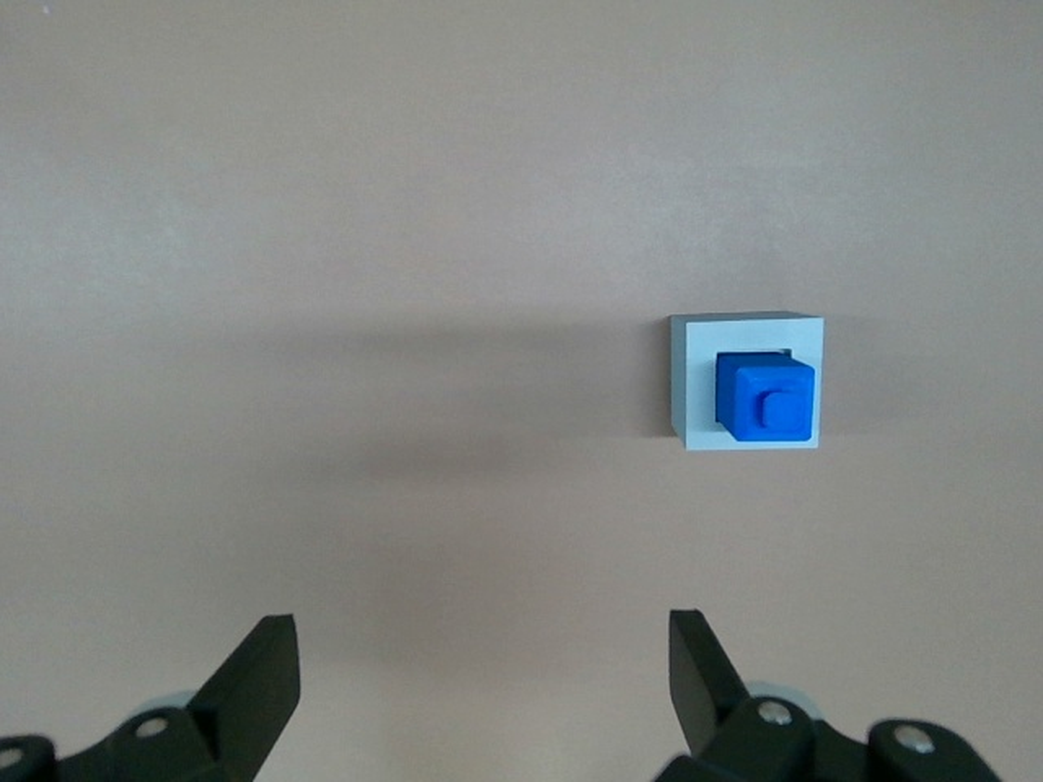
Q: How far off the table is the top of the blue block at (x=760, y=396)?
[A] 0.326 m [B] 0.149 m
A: B
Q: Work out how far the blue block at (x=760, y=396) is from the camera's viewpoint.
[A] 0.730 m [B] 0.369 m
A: B
